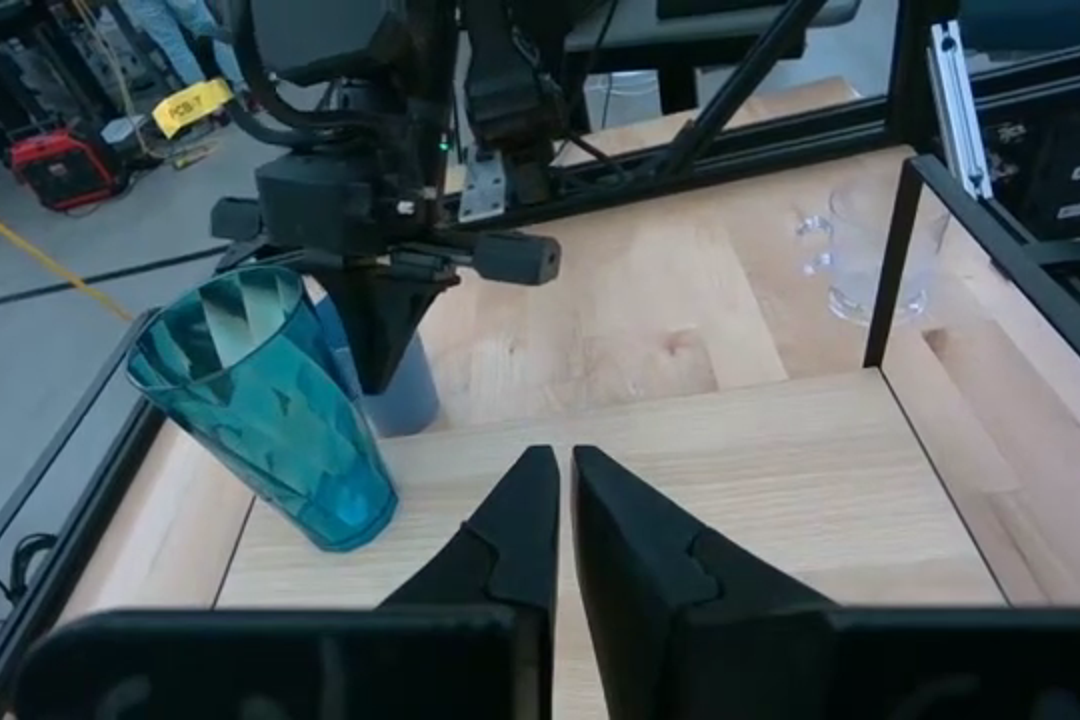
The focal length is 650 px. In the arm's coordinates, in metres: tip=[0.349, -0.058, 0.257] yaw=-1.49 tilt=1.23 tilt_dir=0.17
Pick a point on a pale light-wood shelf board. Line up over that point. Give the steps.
Pale light-wood shelf board: pixel (739, 499)
Spot straight below the gripper: below the picture
Offset right in the picture ≈ 0.066 m
Offset up in the picture ≈ 0.147 m
Picture right, in the arm's axes = (cos(yaw), sin(yaw)) = (cos(-1.49), sin(-1.49)) = (0.081, -0.997)
Picture up, in the arm's axes = (-sin(yaw), cos(yaw)) = (0.997, 0.081)
Move = offset right × picture right + offset up × picture up = 0.066 × (0.081, -0.997) + 0.147 × (0.997, 0.081) = (0.152, -0.054) m
New position = tip + move = (0.349, -0.058) + (0.152, -0.054) = (0.501, -0.112) m
Length of the move = √(0.152² + (-0.054)²) = 0.161 m
Lined up already (within 0.02 m)? 0.161 ≥ 0.02, so no
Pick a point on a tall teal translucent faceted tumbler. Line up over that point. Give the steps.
Tall teal translucent faceted tumbler: pixel (271, 409)
Spot straight below the gripper: below the picture
Offset right in the picture ≈ -0.144 m
Offset up in the picture ≈ 0.145 m
Picture right, in the arm's axes = (cos(yaw), sin(yaw)) = (cos(-1.49), sin(-1.49)) = (0.081, -0.997)
Picture up, in the arm's axes = (-sin(yaw), cos(yaw)) = (0.997, 0.081)
Move = offset right × picture right + offset up × picture up = -0.144 × (0.081, -0.997) + 0.145 × (0.997, 0.081) = (0.133, 0.155) m
New position = tip + move = (0.349, -0.058) + (0.133, 0.155) = (0.482, 0.097) m
Length of the move = √(0.133² + 0.155²) = 0.204 m
Lined up already (within 0.02 m)? 0.204 ≥ 0.02, so no
